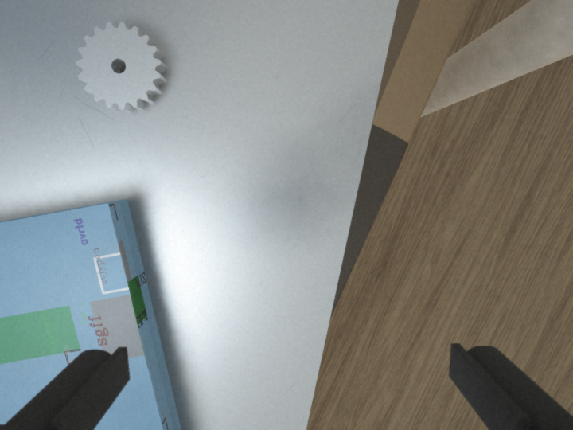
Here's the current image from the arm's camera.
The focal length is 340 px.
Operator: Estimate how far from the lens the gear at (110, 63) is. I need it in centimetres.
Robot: Roughly 22.0 cm.
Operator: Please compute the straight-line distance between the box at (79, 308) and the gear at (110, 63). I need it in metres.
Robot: 0.162 m
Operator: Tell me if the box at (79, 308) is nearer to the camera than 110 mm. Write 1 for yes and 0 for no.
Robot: 0
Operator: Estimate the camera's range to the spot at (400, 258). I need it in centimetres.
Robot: I'd say 103.8 cm.
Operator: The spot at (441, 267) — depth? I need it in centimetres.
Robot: That's 104.4 cm.
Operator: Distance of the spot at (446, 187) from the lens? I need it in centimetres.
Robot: Looks like 101.6 cm.
